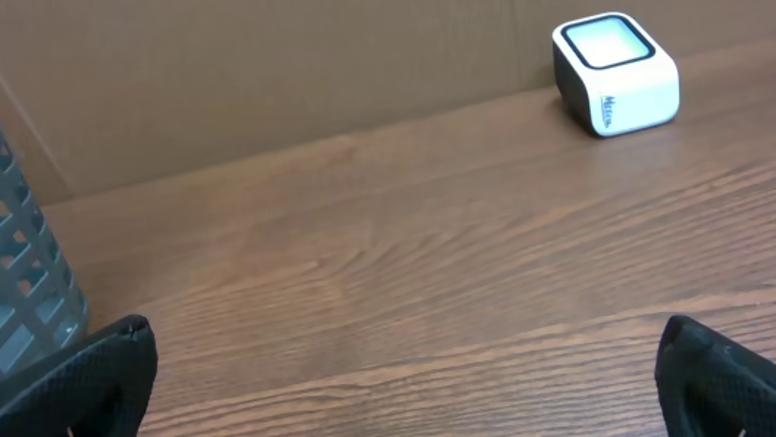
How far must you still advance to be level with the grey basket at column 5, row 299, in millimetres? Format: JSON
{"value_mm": 141}

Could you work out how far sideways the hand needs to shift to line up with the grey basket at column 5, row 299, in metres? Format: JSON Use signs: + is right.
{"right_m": -0.226}

